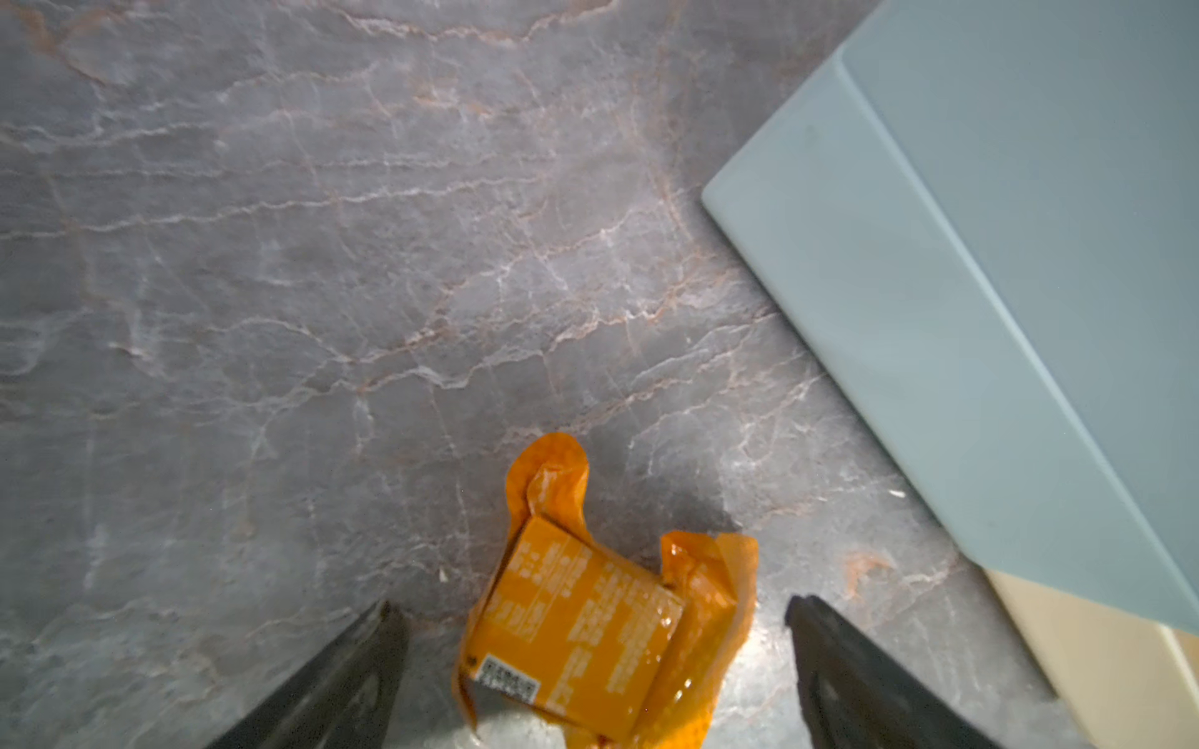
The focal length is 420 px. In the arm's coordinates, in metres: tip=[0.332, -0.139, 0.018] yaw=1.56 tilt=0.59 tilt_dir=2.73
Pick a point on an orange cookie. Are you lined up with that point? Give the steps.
Orange cookie: at (584, 623)
Spot straight below the gripper: (596, 615)
Offset right in the picture ≈ -0.004 m
Offset up in the picture ≈ 0.001 m
Picture right, in the arm's axes = (cos(yaw), sin(yaw)) = (cos(1.56), sin(1.56)) = (0.011, 1.000)
Picture up, in the arm's axes = (-sin(yaw), cos(yaw)) = (-1.000, 0.011)
Move = offset right * picture right + offset up * picture up = -0.004 * (0.011, 1.000) + 0.001 * (-1.000, 0.011) = (-0.001, -0.004) m
Target = tip + move = (0.332, -0.139) + (-0.001, -0.004) = (0.331, -0.143) m
Length of the move = sqrt((-0.001)^2 + (-0.004)^2) = 0.004 m
Lined up (within 0.02 m)? 0.004 < 0.02, so yes
